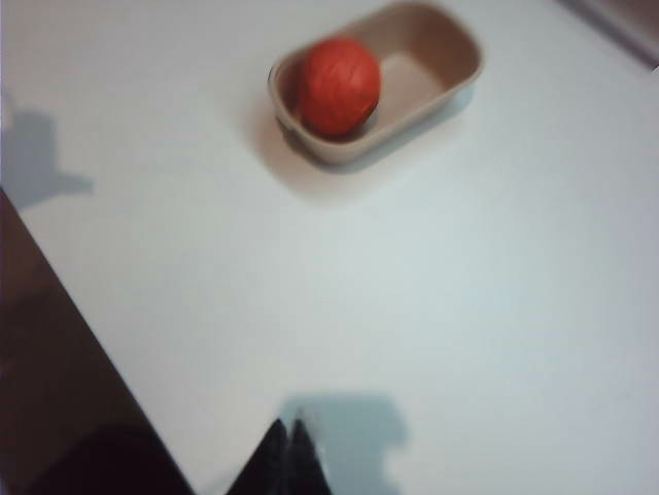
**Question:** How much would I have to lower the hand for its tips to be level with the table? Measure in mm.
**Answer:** 253

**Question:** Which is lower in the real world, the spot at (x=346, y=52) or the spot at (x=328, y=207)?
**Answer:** spot at (x=328, y=207)

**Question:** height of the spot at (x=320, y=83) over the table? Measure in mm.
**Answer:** 68

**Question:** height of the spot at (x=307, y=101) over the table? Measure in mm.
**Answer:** 54

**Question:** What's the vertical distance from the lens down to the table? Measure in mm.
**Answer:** 355

